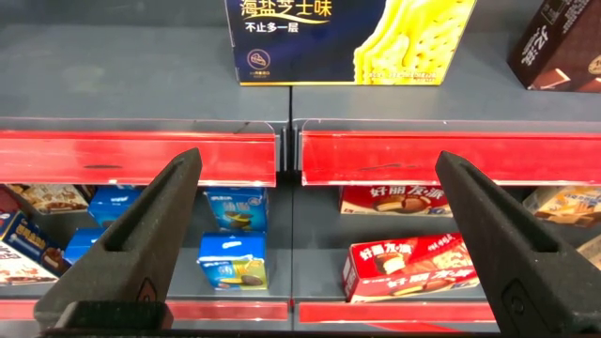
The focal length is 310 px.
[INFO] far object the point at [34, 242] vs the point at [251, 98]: the point at [34, 242]
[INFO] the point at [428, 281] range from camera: 45 centimeters
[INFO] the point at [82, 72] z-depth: 26 centimeters
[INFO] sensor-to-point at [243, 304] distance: 49 centimeters
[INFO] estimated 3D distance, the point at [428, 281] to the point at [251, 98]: 39 centimeters
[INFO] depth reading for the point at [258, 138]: 21 centimeters
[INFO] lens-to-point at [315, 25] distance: 20 centimeters
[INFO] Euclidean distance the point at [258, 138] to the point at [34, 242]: 49 centimeters
